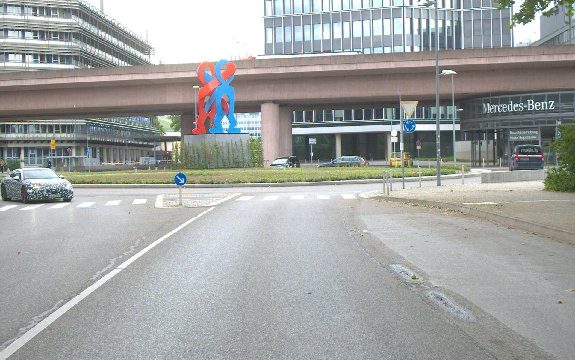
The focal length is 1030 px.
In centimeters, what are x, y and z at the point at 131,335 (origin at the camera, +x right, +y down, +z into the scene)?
(-135, 139, 901)

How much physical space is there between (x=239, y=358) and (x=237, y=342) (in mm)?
645

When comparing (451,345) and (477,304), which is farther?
(477,304)

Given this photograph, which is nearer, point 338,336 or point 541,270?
point 338,336

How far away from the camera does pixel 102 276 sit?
13515 millimetres

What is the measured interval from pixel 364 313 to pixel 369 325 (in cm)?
72

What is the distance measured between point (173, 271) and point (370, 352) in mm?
6230

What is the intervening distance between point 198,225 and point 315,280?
36.4 ft

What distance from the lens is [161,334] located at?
9.02 m

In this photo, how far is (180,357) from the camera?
806 centimetres

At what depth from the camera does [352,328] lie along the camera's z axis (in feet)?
31.0

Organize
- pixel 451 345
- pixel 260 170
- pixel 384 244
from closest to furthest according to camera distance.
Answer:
1. pixel 451 345
2. pixel 384 244
3. pixel 260 170

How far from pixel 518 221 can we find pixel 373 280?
951 cm

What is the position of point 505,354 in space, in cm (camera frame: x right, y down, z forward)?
(179, 143, 832)

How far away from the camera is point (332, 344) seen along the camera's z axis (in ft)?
28.3

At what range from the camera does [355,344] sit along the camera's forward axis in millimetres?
8658

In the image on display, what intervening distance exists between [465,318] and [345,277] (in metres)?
3.41

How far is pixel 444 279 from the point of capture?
1327cm

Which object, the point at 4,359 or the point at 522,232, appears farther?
the point at 522,232

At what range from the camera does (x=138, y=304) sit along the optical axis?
35.8 feet

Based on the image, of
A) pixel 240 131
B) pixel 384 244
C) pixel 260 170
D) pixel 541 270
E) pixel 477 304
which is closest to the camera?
pixel 477 304

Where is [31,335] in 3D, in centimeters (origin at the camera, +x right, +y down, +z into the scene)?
(-222, 138, 896)

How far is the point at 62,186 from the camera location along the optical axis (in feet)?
137
